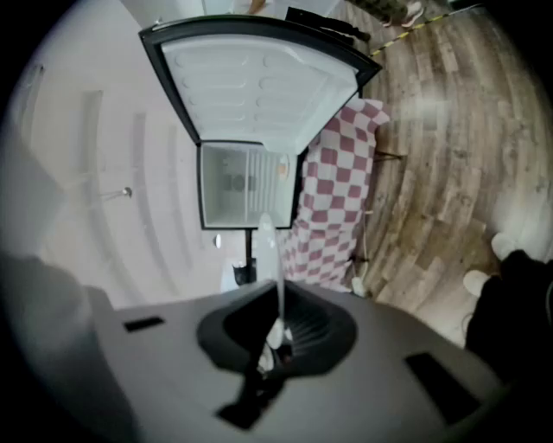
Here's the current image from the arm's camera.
The z-distance from the camera to the spot at pixel [397, 258] is 0.695 meters.
Measured point to point, the spot at pixel [372, 195] and the spot at pixel [320, 244] are 0.675 meters apart.
The spot at pixel [289, 170] appears at a camera distance of 0.597 meters.
The photo places the spot at pixel [372, 195] at a depth of 0.894 meters.
Between the spot at pixel [244, 137] and the spot at pixel [320, 244], the greater distance from the camera belongs to the spot at pixel [320, 244].
The z-distance from the camera to the spot at pixel [224, 174] is 0.677 meters.
The distance from the camera to the spot at pixel [363, 235] is 0.990 meters.
